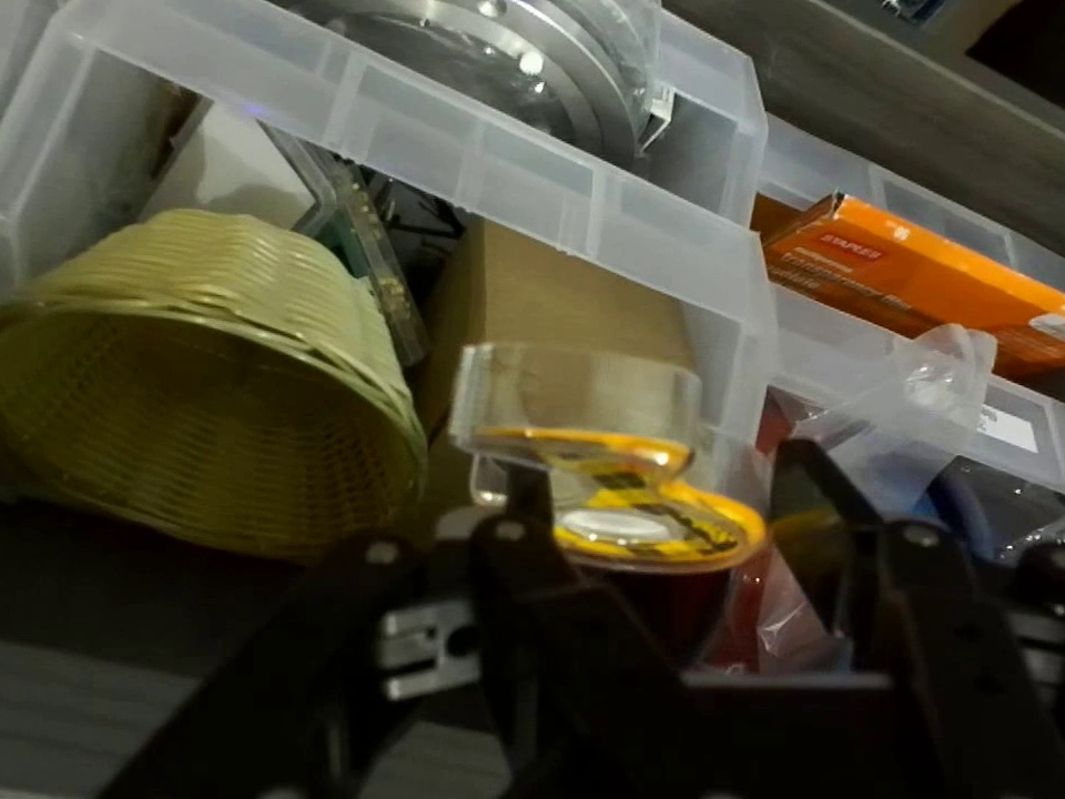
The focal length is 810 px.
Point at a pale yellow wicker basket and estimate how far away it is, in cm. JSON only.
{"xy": [198, 378], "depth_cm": 38.8}
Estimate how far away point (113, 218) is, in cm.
34.8
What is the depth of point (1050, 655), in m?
0.115
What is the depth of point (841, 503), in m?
0.139
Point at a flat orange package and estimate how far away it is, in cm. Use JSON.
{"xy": [941, 282], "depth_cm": 44.8}
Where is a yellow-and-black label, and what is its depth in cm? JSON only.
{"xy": [652, 526], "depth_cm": 16.4}
